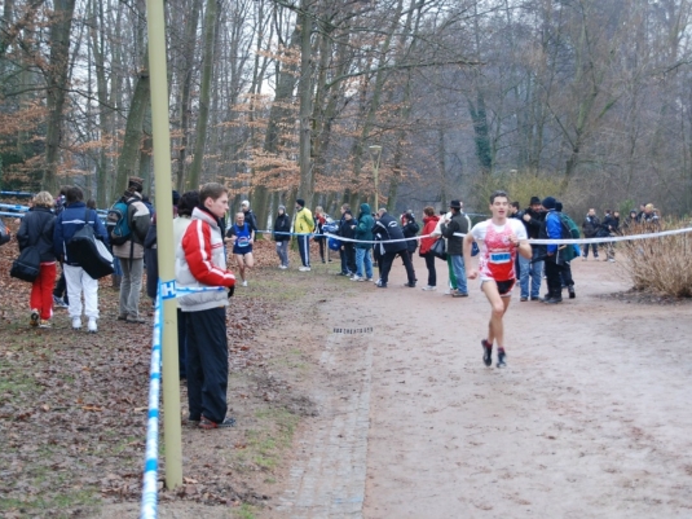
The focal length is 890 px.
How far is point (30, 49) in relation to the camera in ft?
69.3

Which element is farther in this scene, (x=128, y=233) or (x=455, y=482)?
(x=128, y=233)

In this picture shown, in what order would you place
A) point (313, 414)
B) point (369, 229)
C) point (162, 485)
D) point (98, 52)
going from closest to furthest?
point (162, 485) < point (313, 414) < point (369, 229) < point (98, 52)

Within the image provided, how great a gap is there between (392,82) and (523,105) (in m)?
17.7

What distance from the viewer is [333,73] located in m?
35.4

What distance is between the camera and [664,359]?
35.6ft

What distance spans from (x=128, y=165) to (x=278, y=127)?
18.3 meters

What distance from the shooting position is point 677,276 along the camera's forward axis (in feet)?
53.9

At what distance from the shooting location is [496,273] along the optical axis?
35.4 ft

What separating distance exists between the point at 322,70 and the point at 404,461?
24488 mm

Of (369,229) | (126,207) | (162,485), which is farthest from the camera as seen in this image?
(369,229)

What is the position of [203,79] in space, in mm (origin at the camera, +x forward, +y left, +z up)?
(25066, 4030, 5092)

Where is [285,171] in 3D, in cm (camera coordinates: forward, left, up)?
(3884, 266, 385)

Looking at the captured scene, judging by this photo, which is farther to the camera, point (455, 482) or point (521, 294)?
point (521, 294)

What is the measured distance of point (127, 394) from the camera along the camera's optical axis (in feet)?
30.2

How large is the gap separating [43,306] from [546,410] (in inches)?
291

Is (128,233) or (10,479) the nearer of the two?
(10,479)

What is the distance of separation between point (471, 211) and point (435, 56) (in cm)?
2605

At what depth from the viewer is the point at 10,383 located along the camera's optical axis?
30.0ft

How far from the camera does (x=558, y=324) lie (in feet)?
47.4

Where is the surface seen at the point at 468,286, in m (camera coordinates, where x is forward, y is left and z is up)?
(22.27, -3.08, -0.68)

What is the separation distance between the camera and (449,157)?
62.5 m

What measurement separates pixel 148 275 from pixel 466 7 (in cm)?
2093
